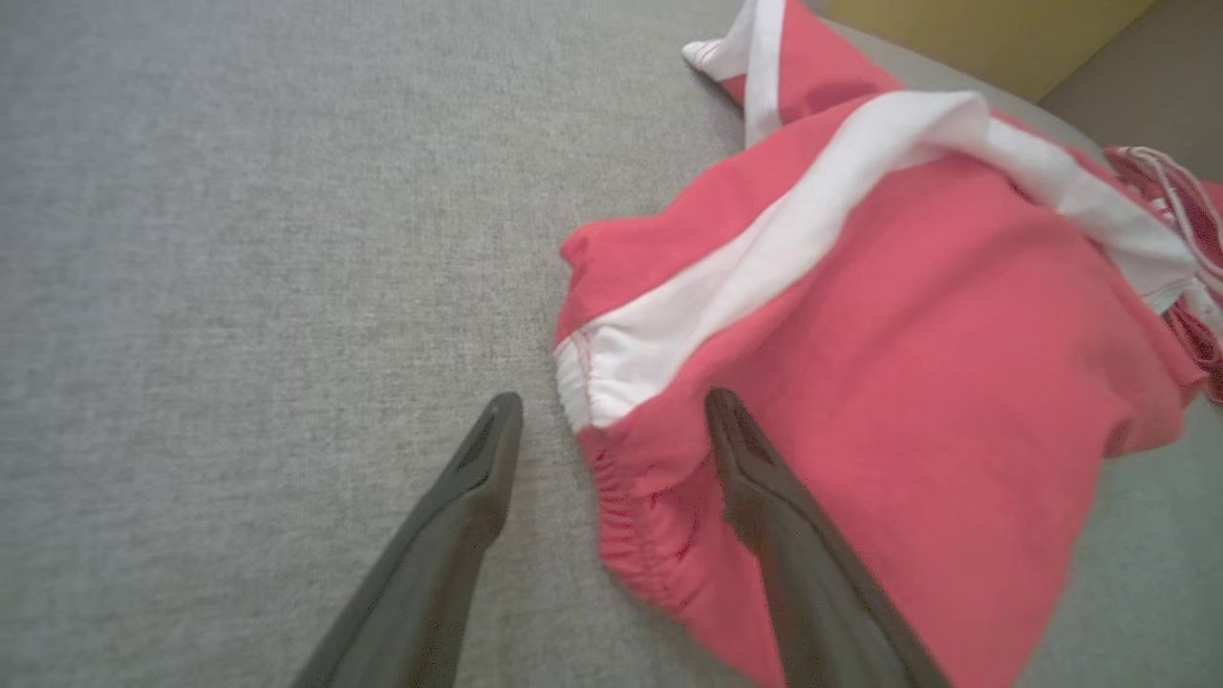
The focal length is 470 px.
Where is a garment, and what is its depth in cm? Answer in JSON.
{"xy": [906, 275], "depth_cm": 10.4}
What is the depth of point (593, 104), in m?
0.166
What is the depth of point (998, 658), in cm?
8.5
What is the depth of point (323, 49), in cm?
14.0
